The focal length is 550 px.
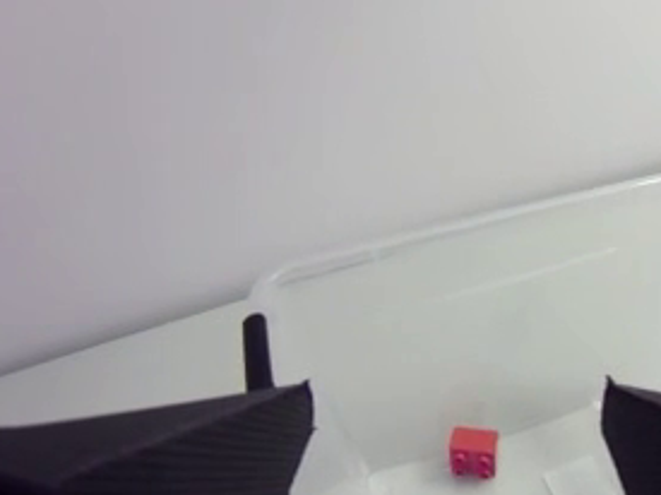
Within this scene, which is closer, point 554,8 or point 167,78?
point 167,78

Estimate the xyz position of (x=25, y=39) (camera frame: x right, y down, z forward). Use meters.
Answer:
(-0.275, -0.174, 0.396)

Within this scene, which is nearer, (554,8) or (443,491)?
(443,491)

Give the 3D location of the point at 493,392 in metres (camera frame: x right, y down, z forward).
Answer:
(0.108, 0.099, 0.346)

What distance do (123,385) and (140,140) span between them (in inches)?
9.12

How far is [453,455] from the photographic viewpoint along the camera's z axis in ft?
1.110

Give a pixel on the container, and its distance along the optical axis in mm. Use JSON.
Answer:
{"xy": [503, 224], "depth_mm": 292}

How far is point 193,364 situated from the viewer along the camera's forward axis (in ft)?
1.672

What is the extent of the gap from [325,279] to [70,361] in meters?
0.399

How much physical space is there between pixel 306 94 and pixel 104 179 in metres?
0.205

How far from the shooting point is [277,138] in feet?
1.651

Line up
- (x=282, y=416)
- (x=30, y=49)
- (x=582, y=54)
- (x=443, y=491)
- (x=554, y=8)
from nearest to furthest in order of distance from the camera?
(x=282, y=416), (x=443, y=491), (x=30, y=49), (x=554, y=8), (x=582, y=54)

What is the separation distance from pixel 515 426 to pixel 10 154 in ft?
1.621

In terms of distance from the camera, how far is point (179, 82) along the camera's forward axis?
454 mm

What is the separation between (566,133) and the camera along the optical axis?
56.6cm

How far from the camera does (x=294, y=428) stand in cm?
10.0

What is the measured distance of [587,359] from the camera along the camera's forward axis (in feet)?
1.132

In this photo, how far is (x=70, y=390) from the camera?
51.0cm
